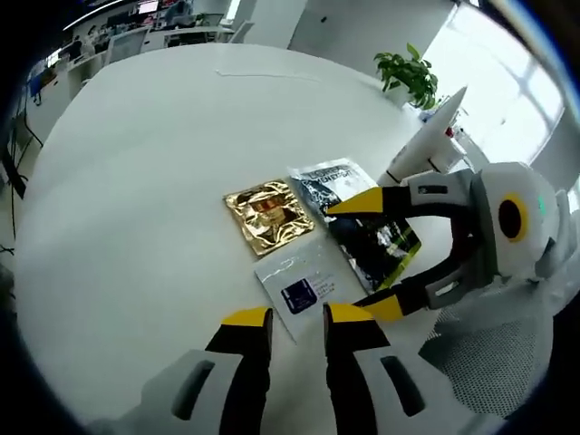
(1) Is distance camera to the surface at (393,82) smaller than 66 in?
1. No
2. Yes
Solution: 2
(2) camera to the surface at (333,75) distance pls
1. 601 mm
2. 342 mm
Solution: 1
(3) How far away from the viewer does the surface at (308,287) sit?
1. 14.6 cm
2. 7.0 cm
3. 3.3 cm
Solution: 1
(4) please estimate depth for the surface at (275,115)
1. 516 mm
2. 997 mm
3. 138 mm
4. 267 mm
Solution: 4
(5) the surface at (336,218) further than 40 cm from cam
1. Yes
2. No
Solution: 2
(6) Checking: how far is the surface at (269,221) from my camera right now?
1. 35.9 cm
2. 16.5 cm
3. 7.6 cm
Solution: 2
